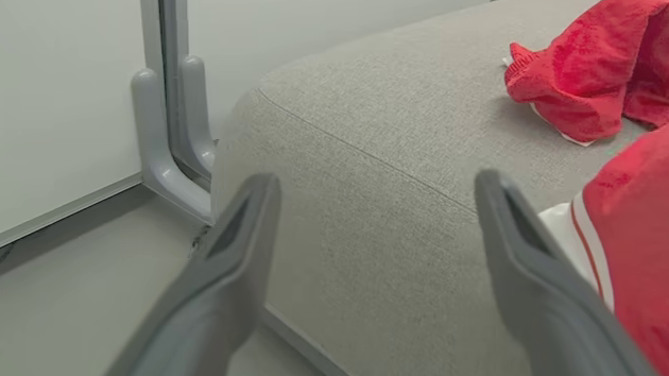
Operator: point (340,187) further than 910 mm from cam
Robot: no
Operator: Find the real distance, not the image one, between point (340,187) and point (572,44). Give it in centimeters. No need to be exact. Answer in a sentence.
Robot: The Euclidean distance from point (340,187) to point (572,44) measures 23 cm.
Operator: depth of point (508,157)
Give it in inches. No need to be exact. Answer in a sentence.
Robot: The camera sees point (508,157) at a depth of 16 in.
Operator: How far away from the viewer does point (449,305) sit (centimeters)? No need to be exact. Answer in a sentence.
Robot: The camera sees point (449,305) at a depth of 39 cm.
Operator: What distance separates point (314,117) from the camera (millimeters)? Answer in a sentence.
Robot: The range from the camera to point (314,117) is 476 mm.
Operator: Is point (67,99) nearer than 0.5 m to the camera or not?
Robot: no
